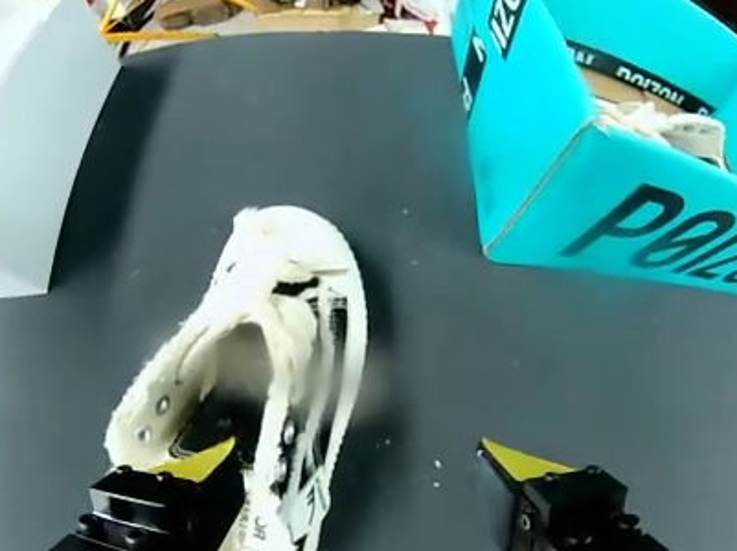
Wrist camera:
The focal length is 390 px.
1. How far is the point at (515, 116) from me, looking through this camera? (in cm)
20.9 cm
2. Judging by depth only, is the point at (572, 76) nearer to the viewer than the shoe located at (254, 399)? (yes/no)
yes
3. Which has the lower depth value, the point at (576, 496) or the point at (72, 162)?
the point at (576, 496)
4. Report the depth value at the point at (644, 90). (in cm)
35.7 cm
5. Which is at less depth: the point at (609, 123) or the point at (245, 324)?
the point at (609, 123)
